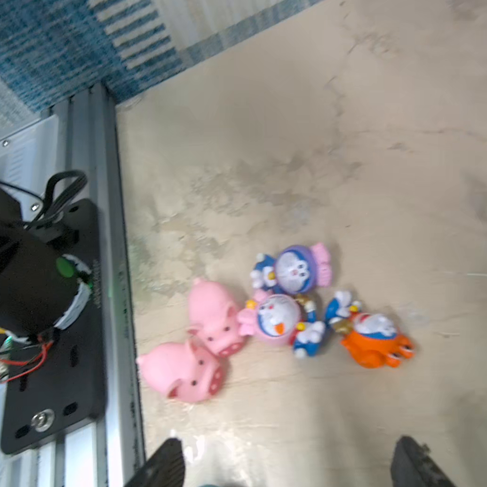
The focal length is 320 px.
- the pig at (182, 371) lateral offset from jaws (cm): 5.9 left
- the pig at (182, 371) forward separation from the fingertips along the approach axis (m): 0.079
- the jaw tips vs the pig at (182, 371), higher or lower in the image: lower
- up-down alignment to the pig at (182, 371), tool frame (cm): 3.9 down
